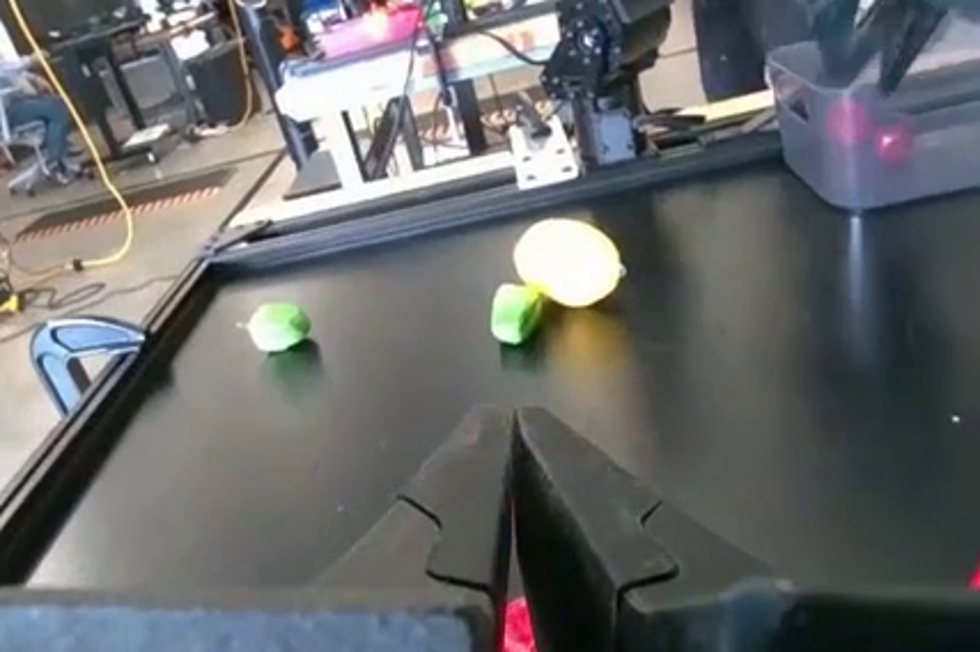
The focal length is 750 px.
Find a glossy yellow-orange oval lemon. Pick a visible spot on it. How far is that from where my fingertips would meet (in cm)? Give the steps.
Where the fingertips would meet: pixel (516, 444), depth ≈ 11.0 cm
Glossy yellow-orange oval lemon: pixel (568, 260), depth ≈ 43.8 cm
Ahead = object depth - fingertip depth = 43.8 - 11.0 = 32.8 cm
Right of the fingertips ≈ 6.0 cm
Down from the fingertips ≈ -5.1 cm
Distance = √(ahead² + right² + down²) = √(32.8² + 6.0² + (-5.1)²) = 33.7 cm
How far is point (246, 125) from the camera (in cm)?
504.9
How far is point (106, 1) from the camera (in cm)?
444.9
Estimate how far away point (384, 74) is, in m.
1.608
